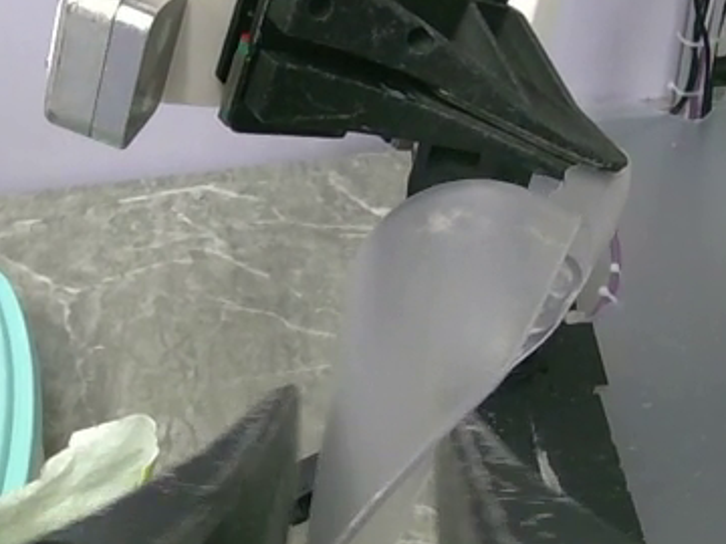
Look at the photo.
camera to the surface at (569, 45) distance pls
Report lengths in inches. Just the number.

32.5

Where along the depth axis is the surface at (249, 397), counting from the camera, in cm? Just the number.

60.5

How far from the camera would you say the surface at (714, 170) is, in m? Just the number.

0.750

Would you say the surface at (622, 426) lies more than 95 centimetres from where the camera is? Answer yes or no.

no

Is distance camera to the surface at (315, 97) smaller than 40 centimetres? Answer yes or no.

yes

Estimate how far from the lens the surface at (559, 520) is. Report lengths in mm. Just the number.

85

